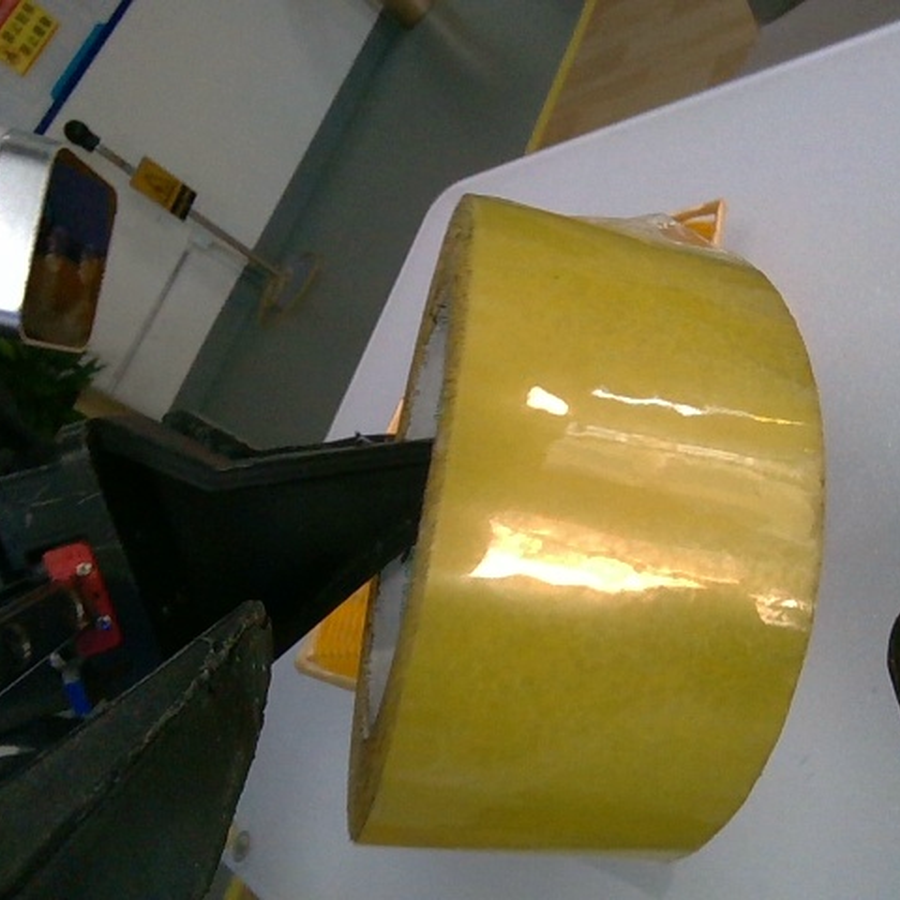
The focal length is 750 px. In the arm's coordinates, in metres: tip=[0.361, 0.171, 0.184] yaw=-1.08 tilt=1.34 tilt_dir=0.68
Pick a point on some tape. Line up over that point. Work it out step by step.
Tape: at (587, 632)
Going straight down, the gripper lands at: (578, 625)
Gap right in the picture ≈ 0.008 m
Gap up in the picture ≈ -0.009 m
Picture right, in the arm's axes = (cos(yaw), sin(yaw)) = (cos(-1.08), sin(-1.08)) = (0.471, -0.882)
Picture up, in the arm's axes = (-sin(yaw), cos(yaw)) = (0.882, 0.471)
Move = gap right × picture right + gap up × picture up = 0.008 × (0.471, -0.882) + (-0.009) × (0.882, 0.471) = (-0.004, -0.011) m
Goal = tip + move = (0.361, 0.171) + (-0.004, -0.011) = (0.357, 0.160) m
Length of the move = √((-0.004)² + (-0.011)²) = 0.012 m
Lined up to begin with (within 0.02 m)? 0.012 < 0.02, so yes
